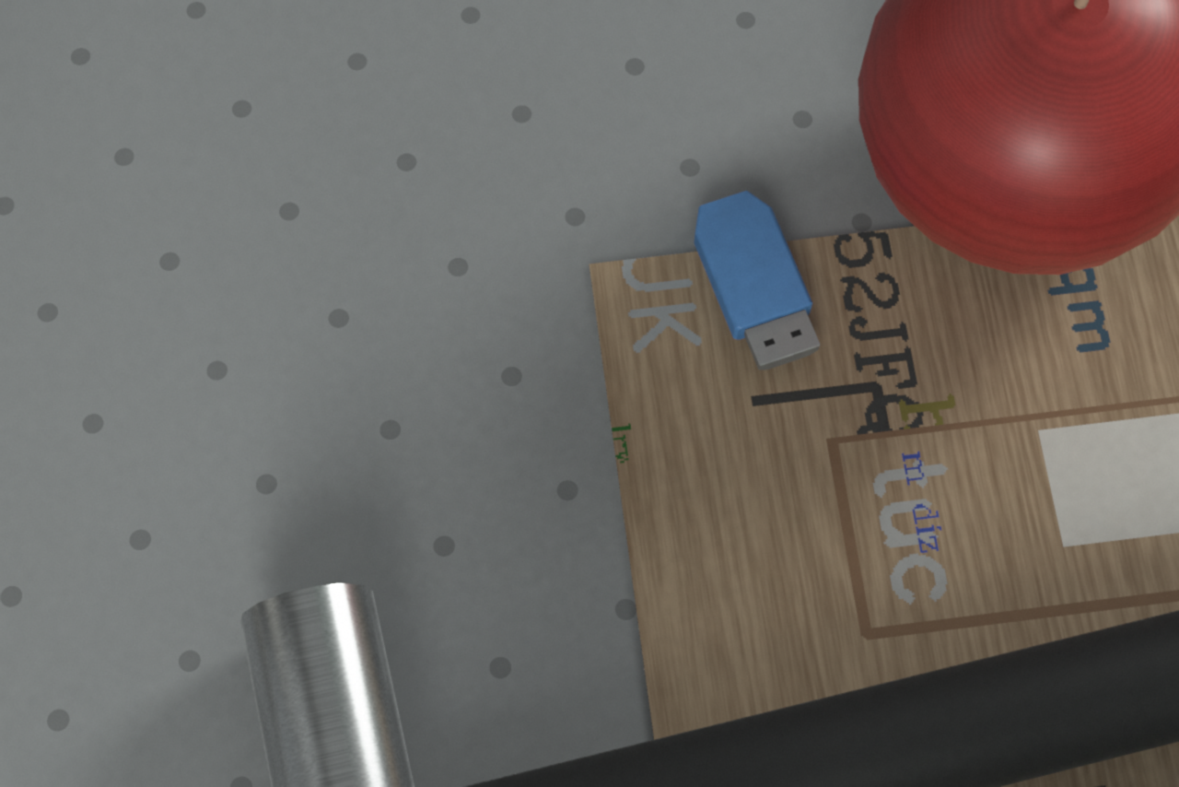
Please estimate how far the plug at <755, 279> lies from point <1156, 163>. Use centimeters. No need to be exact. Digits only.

9

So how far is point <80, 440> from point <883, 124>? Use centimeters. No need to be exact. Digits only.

18

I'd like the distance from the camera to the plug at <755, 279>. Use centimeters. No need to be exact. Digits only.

42

